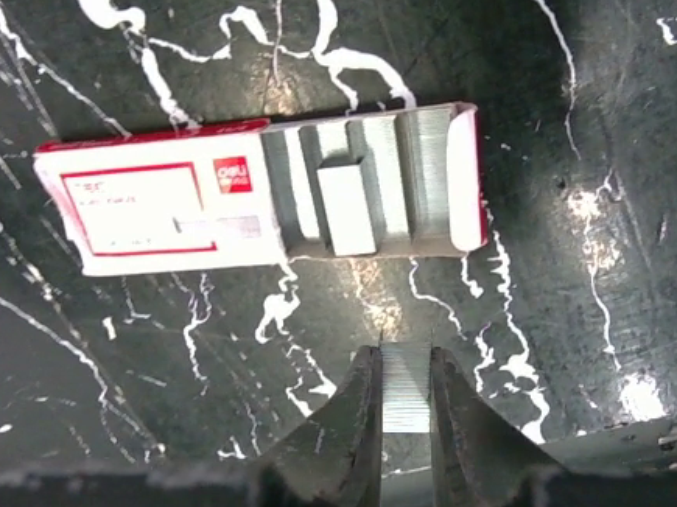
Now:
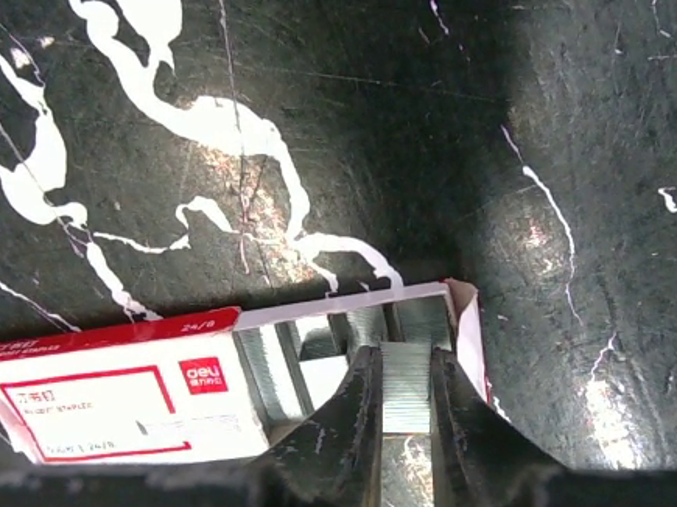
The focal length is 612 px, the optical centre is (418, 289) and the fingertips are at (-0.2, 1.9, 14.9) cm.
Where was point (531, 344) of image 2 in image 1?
[532, 177]
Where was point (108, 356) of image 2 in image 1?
[152, 150]
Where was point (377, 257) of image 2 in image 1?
[394, 76]
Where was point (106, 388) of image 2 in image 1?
[149, 182]
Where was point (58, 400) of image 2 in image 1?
[107, 192]
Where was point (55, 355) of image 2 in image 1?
[108, 147]
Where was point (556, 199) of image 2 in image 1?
[559, 25]
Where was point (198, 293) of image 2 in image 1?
[235, 104]
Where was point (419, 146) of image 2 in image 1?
out of view
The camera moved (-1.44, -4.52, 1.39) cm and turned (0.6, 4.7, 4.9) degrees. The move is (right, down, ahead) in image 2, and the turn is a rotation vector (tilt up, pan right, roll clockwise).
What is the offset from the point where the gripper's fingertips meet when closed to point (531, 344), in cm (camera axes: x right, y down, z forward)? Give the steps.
In image 1: (532, 177)
Lens distortion: small
With the camera's turn undone = (532, 177) rotated by (-0.6, -4.7, -4.9) degrees = (471, 178)
Parallax in y = 178 - 344 = -166 px
Pixels from centre = 178 - 289 = -111 px
Depth = (focal length × move down - pixels from centre × move ahead) / parallax = (612 × (-4.52) - (-111) × 1.39) / (-166) = (-2766.24 - (-154.29)) / (-166) = -2611.95 / (-166) = 15.7 cm
Right of the camera = (x - centre x) × depth / focal length = (531 - 418) × 15.7 / 612 = 2.9 cm
Down from the camera = (y - centre y) × depth / focal length = (344 - 289) × 15.7 / 612 = 1.4 cm
From the fingertips = (right, down, depth) - fingertips = (2.9, 1.4, 15.7) - (-0.2, 1.9, 14.9) = (3.1, -0.5, 0.8) cm
If I closed now, would that point be between the fingertips? maybe
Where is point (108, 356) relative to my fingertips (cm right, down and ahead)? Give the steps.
In image 1: (152, 150)
Lens distortion: small
With the camera's turn undone = (152, 150) rotated by (-0.6, -4.7, -4.9) degrees = (79, 177)
Parallax in y = 177 - 356 = -179 px
Pixels from centre = 177 - 289 = -112 px
Depth = (focal length × move down - pixels from centre × move ahead) / parallax = (612 × (-4.52) - (-112) × 1.39) / (-179) = (-2766.24 - (-155.68)) / (-179) = -2610.56 / (-179) = 14.6 cm
Right of the camera = (x - centre x) × depth / focal length = (108 - 418) × 14.6 / 612 = -7.4 cm
Down from the camera = (y - centre y) × depth / focal length = (356 - 289) × 14.6 / 612 = 1.6 cm
From the fingertips = (right, down, depth) - fingertips = (-7.4, 1.6, 14.6) - (-0.2, 1.9, 14.9) = (-7.2, -0.3, -0.3) cm
If I closed now, would that point be between the fingertips? no
